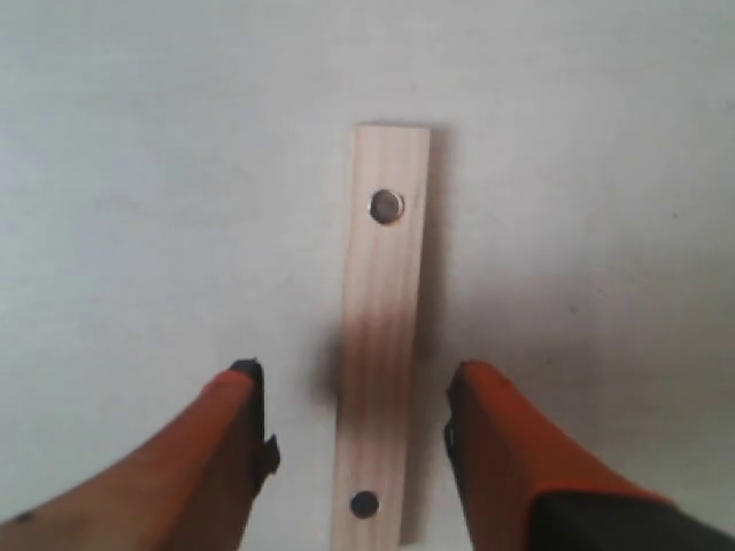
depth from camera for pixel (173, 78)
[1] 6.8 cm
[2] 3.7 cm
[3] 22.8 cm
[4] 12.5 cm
[4]
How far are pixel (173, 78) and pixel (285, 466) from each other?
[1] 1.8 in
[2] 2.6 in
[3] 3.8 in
[3]
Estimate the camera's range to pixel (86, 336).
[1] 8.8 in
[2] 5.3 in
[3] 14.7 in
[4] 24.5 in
[2]
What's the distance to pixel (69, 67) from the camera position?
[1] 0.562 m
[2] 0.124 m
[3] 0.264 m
[2]
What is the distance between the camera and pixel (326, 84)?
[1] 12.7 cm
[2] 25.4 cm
[1]
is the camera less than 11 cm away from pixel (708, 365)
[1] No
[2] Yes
[1]
